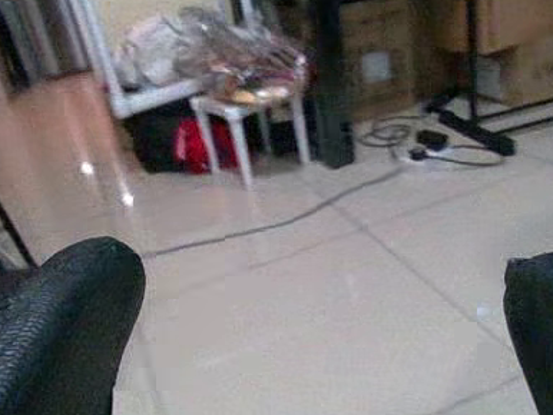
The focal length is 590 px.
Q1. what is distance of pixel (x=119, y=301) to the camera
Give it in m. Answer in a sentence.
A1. The camera is separated from pixel (x=119, y=301) by 0.086 m.

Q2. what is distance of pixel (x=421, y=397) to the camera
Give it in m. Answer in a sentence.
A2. The camera is separated from pixel (x=421, y=397) by 0.903 m.

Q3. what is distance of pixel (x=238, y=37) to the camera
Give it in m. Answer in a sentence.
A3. The camera is separated from pixel (x=238, y=37) by 1.520 m.

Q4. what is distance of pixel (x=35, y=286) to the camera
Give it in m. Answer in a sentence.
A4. The camera is separated from pixel (x=35, y=286) by 0.075 m.

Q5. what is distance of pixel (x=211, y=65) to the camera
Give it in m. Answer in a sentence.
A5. The camera is separated from pixel (x=211, y=65) by 1.599 m.

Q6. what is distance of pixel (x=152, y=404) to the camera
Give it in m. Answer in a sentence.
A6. The camera is separated from pixel (x=152, y=404) by 0.997 m.

